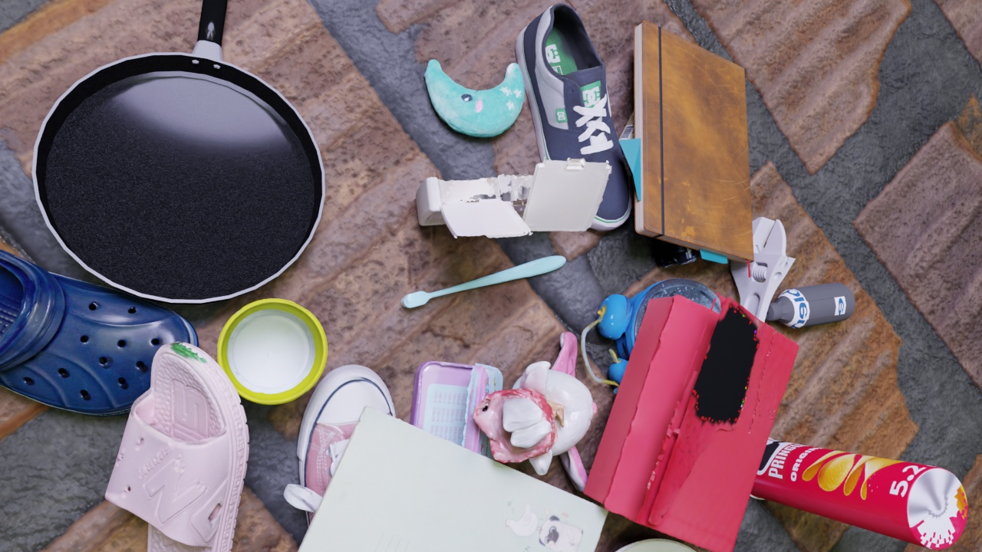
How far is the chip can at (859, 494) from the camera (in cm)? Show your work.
Edge pixels: (762, 458), (967, 516)
Actual span across the view ≈ 20.8 cm
Span in pixels = √((967 - 762)² + (516 - 458)²) = 213 px
Focal length ≈ 700 px
Depth = focal length × actual span / span in pixels = 700 × 20.8 / 213 = 68.4 cm
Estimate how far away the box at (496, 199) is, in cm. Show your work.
Edge pixels: (417, 208), (605, 192)
Actual span across the view ≈ 16.7 cm
Span in pixels = √((605 - 417)² + (208 - 192)²) = 189 px
Depth = focal length × actual span / span in pixels = 700 × 16.7 / 189 = 61.9 cm
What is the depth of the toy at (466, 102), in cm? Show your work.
Edge pixels: (427, 93), (525, 93)
Actual span across the view ≈ 9.9 cm
Span in pixels = 525 - 427 = 98 px
Depth = focal length × actual span / span in pixels = 700 × 9.9 / 98 = 70.7 cm
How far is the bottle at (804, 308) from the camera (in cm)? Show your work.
Edge pixels: (766, 314), (855, 300)
Actual span across the view ≈ 10.3 cm
Span in pixels = √((855 - 766)² + (314 - 300)²) = 90 px
Depth = focal length × actual span / span in pixels = 700 × 10.3 / 90 = 80.1 cm
